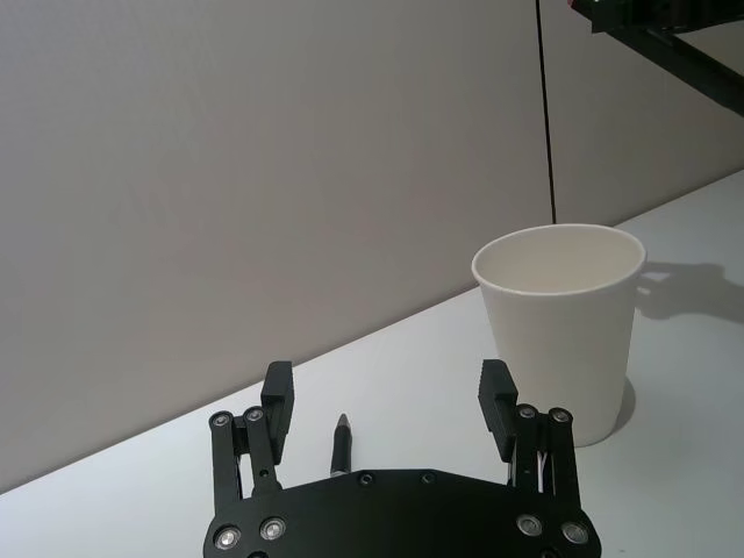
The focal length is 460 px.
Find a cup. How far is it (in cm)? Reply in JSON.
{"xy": [556, 281], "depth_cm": 28.9}
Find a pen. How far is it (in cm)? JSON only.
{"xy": [342, 435], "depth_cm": 31.2}
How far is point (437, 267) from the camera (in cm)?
45.4
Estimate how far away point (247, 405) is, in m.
0.386
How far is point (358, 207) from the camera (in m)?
0.400
